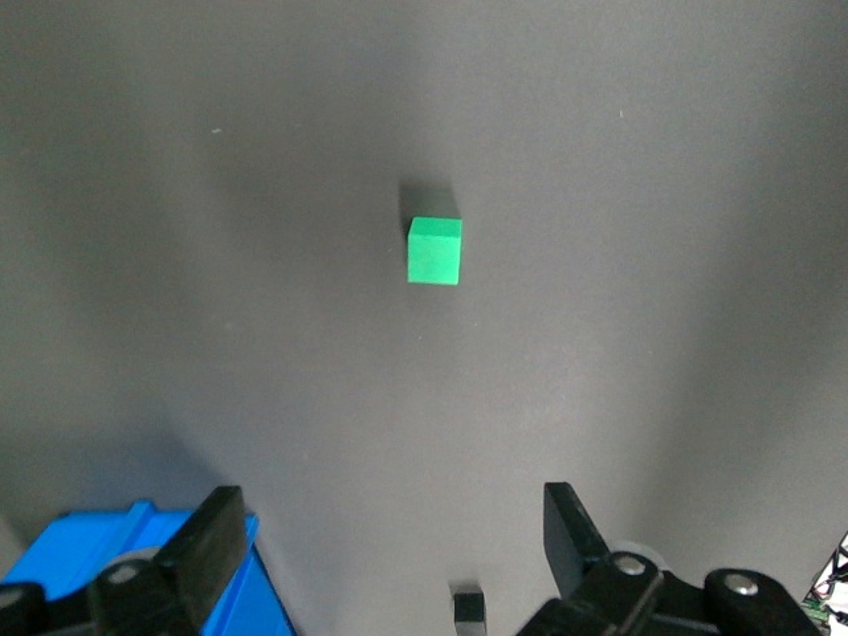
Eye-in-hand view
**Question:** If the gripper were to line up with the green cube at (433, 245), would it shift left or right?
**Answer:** The answer is right.

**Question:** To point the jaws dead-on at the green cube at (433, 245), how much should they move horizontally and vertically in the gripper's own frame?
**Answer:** It's 1.4 centimetres right and 9.8 centimetres up.

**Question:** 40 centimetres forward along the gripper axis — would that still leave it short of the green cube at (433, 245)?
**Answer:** No.

